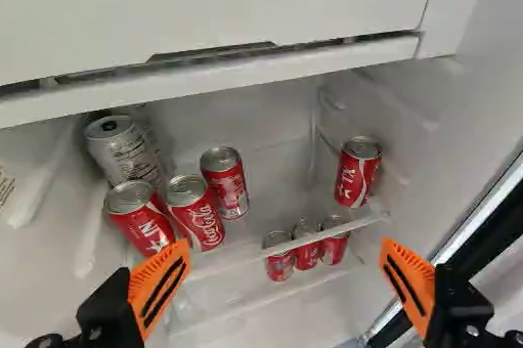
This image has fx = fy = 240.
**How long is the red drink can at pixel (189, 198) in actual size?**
approximately 107 millimeters

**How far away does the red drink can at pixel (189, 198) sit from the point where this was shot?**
approximately 285 millimeters

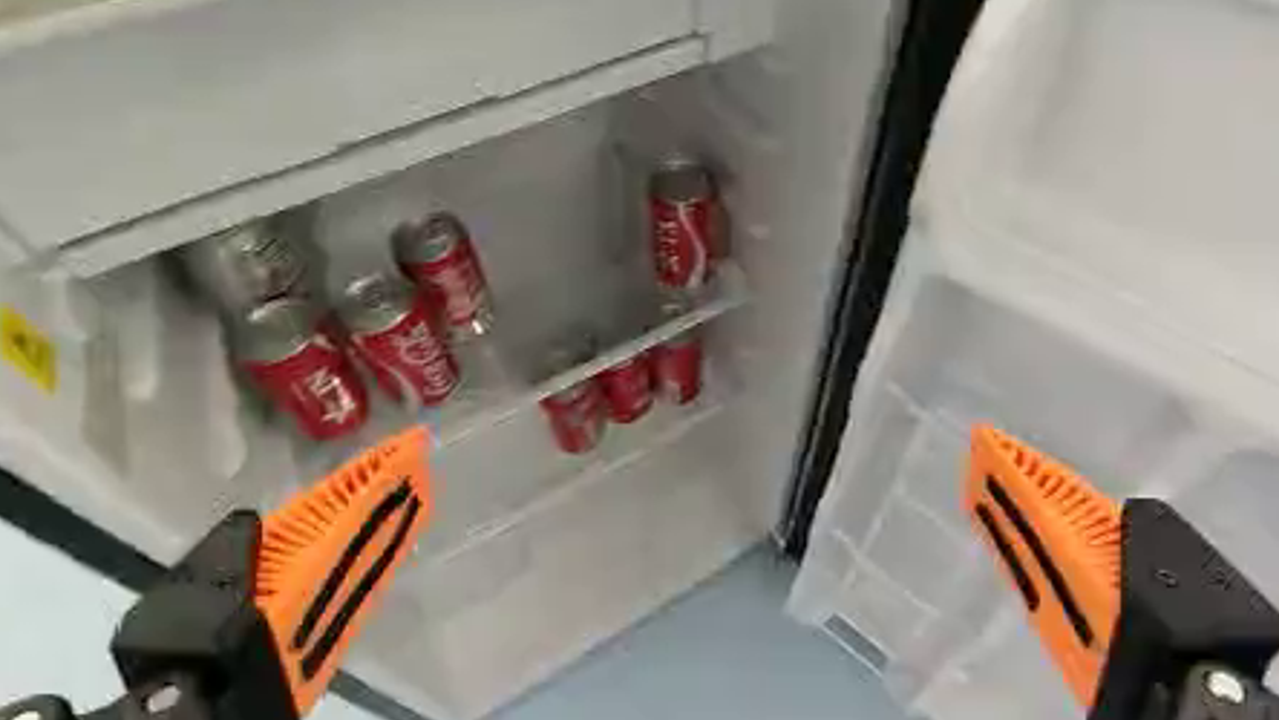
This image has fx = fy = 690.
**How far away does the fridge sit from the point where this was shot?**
approximately 287 millimeters

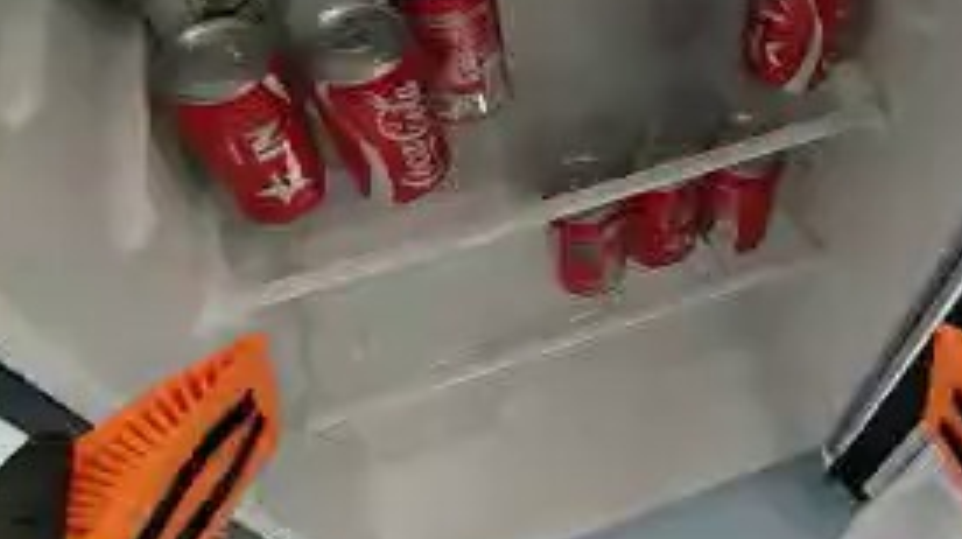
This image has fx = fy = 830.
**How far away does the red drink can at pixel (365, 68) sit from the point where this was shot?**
approximately 388 millimeters

